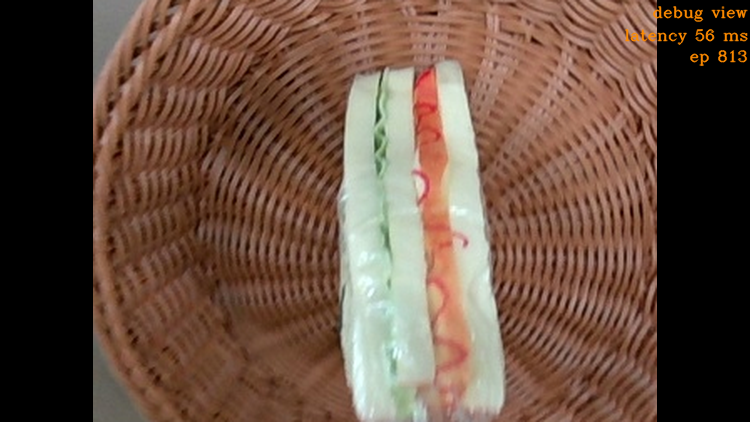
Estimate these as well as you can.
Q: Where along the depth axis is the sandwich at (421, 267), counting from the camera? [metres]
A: 0.219
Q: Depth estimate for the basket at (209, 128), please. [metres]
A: 0.303
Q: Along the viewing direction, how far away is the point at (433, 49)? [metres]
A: 0.286
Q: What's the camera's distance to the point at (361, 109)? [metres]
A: 0.268
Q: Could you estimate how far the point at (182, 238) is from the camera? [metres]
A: 0.311
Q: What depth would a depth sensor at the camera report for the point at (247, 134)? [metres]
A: 0.304
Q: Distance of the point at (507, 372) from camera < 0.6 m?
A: yes
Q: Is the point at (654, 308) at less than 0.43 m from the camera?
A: yes
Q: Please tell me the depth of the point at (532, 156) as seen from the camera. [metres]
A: 0.292
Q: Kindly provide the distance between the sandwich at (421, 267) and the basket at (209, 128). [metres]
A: 0.135
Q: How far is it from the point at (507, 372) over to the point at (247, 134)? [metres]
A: 0.173
